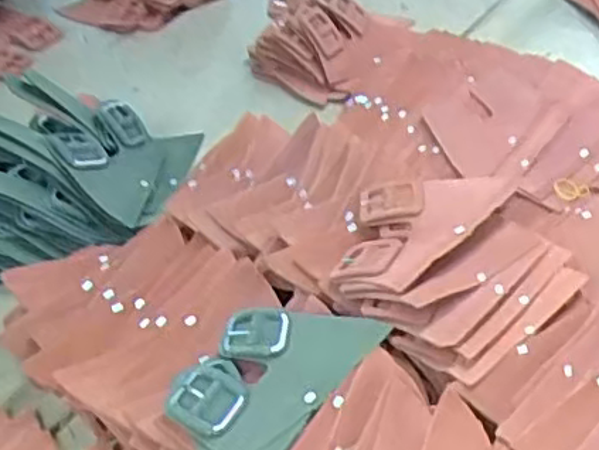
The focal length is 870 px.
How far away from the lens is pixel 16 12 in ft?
3.472

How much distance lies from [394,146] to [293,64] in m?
0.161

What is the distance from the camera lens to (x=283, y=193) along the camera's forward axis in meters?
0.728

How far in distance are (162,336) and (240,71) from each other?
40.2 cm

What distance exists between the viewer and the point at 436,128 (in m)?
0.841

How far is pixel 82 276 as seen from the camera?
2.278 feet

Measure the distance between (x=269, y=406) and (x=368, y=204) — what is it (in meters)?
0.193

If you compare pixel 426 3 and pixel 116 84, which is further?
pixel 426 3

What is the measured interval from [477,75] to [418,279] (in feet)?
1.154

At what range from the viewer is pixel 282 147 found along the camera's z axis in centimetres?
78.5

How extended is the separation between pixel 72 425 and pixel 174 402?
121 mm

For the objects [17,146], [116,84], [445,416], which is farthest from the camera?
[116,84]

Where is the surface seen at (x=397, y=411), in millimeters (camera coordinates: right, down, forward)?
(66, 126, 583)

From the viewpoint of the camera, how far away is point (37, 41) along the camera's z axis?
1016mm

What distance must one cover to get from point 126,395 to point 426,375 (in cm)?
21.6

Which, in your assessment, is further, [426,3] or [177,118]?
[426,3]

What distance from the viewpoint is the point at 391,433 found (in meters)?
0.575

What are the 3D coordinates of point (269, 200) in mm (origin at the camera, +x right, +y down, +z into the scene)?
(-24, -20, 709)

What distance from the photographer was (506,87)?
2.870 feet

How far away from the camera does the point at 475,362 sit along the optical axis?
2.010 feet

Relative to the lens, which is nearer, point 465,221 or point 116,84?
point 465,221

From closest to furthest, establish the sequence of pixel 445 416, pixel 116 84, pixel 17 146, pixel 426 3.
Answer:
pixel 445 416
pixel 17 146
pixel 116 84
pixel 426 3

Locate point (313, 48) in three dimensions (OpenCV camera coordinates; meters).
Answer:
(0.015, -0.187, 0.929)
